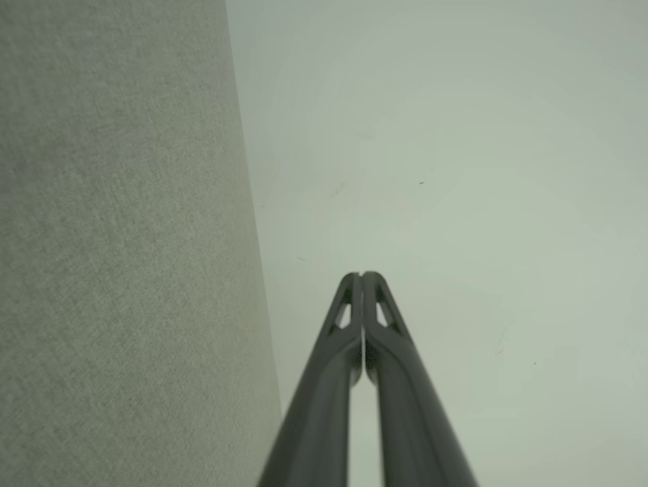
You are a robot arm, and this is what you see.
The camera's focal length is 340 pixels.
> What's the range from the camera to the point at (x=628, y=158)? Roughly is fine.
0.48 m
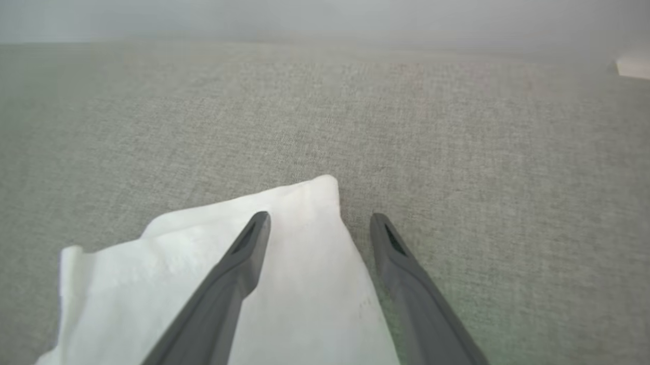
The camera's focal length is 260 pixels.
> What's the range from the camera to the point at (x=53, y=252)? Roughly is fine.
0.15 m
